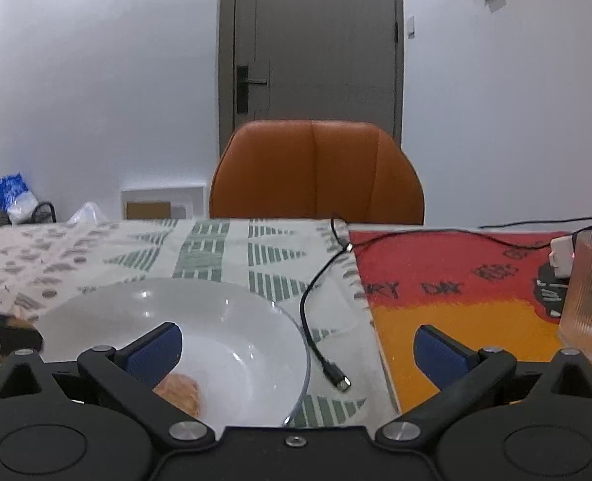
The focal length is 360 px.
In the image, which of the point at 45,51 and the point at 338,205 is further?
the point at 45,51

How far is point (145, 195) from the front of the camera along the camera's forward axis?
1.71 metres

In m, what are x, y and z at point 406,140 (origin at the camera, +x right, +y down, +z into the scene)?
(0.526, -0.472, 1.627)

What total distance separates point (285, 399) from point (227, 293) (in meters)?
0.12

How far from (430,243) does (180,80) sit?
1.51 meters

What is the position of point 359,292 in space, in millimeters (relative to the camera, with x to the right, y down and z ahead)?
(58, 47, 327)

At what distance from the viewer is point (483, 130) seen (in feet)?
3.15

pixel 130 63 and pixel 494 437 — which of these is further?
pixel 130 63

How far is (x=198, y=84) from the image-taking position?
158.3cm

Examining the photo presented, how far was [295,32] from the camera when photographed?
1.52 meters

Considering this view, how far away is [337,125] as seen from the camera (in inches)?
33.76

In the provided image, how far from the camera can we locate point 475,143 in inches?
40.27

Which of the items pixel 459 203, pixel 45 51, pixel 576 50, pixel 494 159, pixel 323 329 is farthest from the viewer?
pixel 45 51

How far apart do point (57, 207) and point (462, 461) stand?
7.145ft

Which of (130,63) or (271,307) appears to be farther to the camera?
(130,63)

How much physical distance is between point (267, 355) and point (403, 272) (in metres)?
0.24

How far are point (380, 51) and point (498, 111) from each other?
90.3 cm

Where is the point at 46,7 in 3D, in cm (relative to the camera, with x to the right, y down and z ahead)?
(-138.7, -129.1, 133.6)

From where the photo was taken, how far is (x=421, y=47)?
1.34 meters

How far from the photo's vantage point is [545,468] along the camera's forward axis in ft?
0.13

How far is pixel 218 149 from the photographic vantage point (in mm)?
1691

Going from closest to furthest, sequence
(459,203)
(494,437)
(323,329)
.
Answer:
(494,437) < (323,329) < (459,203)

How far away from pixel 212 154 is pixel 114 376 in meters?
1.72
